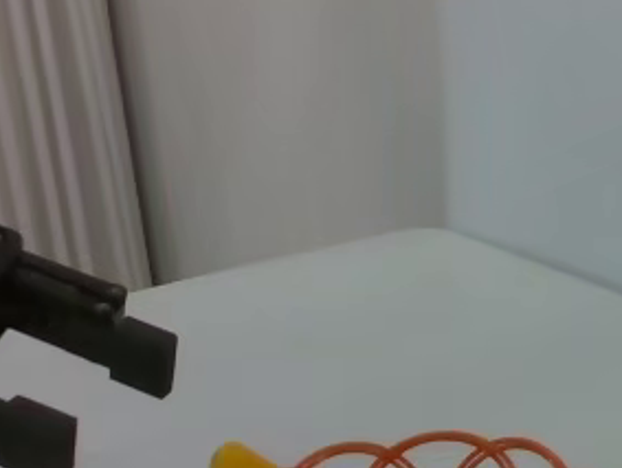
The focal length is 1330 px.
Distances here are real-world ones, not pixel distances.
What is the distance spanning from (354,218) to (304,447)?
44.9 cm

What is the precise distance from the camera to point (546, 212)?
28.51 inches

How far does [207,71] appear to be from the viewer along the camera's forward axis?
1.21 meters

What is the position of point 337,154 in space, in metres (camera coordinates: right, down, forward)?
(0.019, -0.058, 0.984)

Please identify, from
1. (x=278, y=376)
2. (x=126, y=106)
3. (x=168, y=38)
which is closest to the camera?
(x=278, y=376)

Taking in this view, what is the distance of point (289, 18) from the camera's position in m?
1.02

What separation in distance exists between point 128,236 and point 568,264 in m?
1.05

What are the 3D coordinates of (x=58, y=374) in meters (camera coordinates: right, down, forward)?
(-0.120, 0.067, 0.638)

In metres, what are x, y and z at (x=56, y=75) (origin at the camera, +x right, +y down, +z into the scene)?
(-0.283, -0.175, 1.529)

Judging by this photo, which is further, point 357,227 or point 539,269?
point 357,227

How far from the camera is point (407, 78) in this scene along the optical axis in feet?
2.78

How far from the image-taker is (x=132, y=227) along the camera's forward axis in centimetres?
169.2

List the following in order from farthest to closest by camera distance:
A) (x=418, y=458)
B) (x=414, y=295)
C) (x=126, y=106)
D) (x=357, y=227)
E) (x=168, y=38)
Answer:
(x=126, y=106)
(x=168, y=38)
(x=357, y=227)
(x=414, y=295)
(x=418, y=458)

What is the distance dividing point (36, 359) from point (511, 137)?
0.28 metres

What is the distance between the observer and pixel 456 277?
72.6 centimetres

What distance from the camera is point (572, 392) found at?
555mm

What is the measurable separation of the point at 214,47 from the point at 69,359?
0.57 metres

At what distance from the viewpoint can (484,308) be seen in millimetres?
669

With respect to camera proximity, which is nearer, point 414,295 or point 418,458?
point 418,458

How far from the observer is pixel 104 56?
1.54 meters

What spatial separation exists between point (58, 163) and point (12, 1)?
221 millimetres

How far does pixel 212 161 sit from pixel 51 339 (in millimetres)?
883

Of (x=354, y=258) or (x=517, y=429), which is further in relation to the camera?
(x=354, y=258)
